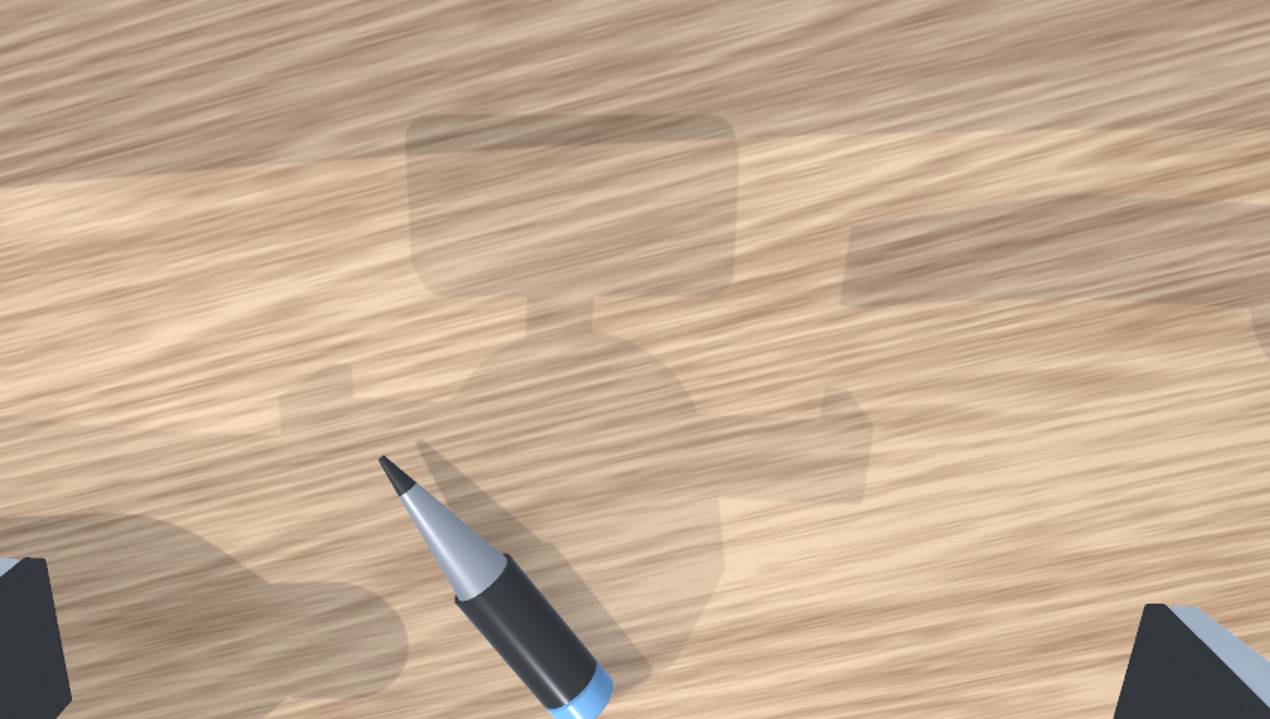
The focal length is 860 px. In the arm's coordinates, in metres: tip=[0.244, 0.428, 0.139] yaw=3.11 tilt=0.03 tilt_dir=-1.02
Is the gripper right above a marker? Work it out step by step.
Marker: pixel (508, 608)
Where the gripper would land: (624, 330)
Error right in the image ≈ -0.025 m
Error up in the image ≈ -0.068 m
Image right, in the arm's axes = (cos(yaw), sin(yaw)) = (cos(3.11), sin(3.11)) = (-1.000, 0.032)
Image up, in the arm's axes = (-sin(yaw), cos(yaw)) = (-0.032, -1.000)
Move = error right · image right + error up · image up = -0.025 · (-1.000, 0.032) + (-0.068) · (-0.032, -1.000) = (0.027, 0.067) m
Goal = tip + move = (0.244, 0.428) + (0.027, 0.067) = (0.271, 0.495) m
Length of the move = √(0.027² + 0.067²) = 0.072 m
Lined up (within 0.02 m)? 0.072 ≥ 0.02, so no
